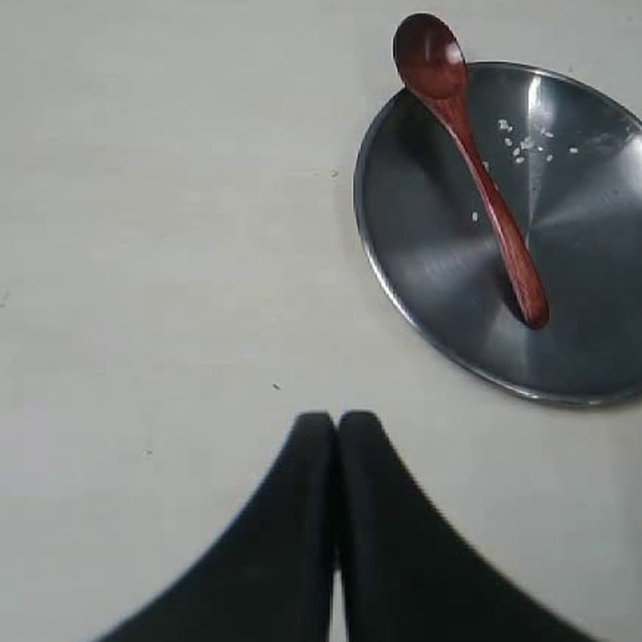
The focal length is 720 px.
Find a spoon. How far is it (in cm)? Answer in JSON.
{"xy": [485, 198], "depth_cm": 36.8}
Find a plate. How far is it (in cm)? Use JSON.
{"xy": [625, 280], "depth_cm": 38.0}
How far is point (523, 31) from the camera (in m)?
0.456
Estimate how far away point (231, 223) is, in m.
0.351
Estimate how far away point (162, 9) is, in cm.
39.7
